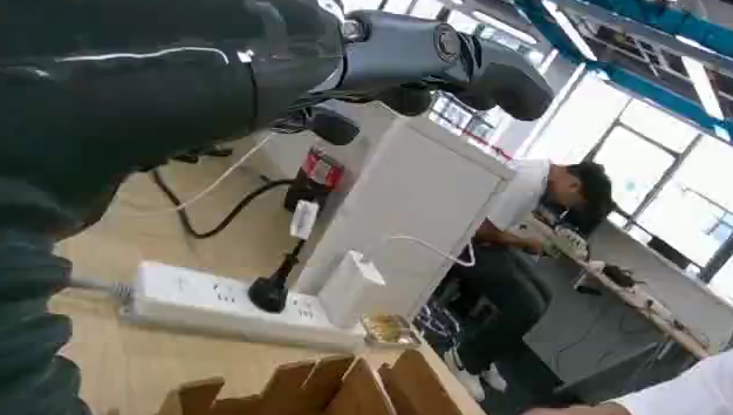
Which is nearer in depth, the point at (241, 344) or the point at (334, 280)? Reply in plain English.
Should be the point at (241, 344).
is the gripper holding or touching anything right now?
It doesn't appear to be holding anything.
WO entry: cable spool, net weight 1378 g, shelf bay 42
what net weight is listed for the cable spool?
1378 g
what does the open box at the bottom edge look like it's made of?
It looks like brown cardboard.
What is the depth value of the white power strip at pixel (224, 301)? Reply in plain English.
Approximately 42.7 centimetres.
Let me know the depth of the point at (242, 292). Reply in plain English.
Roughly 45.7 centimetres from the viewpoint.
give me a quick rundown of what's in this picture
A dark robotic hand reaches over a light wooden table with a white power strip, cables and a cardboard box, while a person in a white shirt leans over a bench by the windows.
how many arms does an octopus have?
Eight arms
